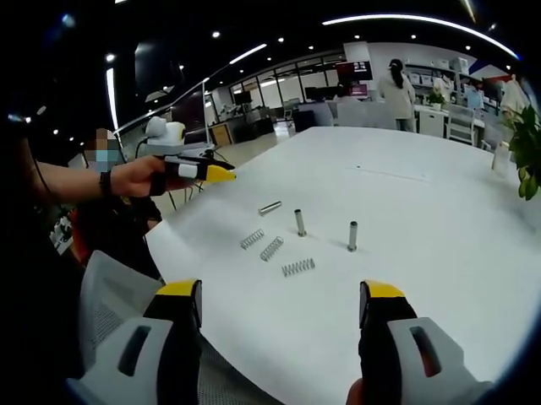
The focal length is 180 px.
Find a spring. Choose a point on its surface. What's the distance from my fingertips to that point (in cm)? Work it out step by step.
Where the fingertips would meet: at (282, 287), depth: about 12.5 cm
Spring: at (267, 253), depth: about 32.4 cm
Forward = object depth - fingertip depth = 32.4 - 12.5 = 19.9 cm
Right of the fingertips: about -2.3 cm
Down from the fingertips: about 2.6 cm
Total distance = sqrt(forward^2 + right^2 + down^2) = sqrt(19.9^2 + (-2.3)^2 + 2.6^2) = 20.2 cm
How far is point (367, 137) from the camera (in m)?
0.775
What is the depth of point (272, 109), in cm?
513.8
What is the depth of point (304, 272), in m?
0.272
